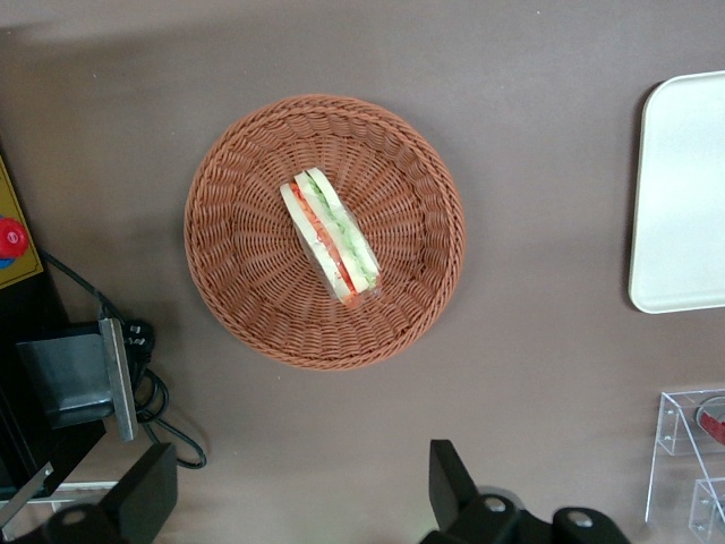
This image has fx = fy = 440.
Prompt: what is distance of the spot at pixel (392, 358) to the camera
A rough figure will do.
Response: ~56cm

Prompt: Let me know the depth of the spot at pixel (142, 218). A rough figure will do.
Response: ~50cm

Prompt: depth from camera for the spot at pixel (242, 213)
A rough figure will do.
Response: ~49cm

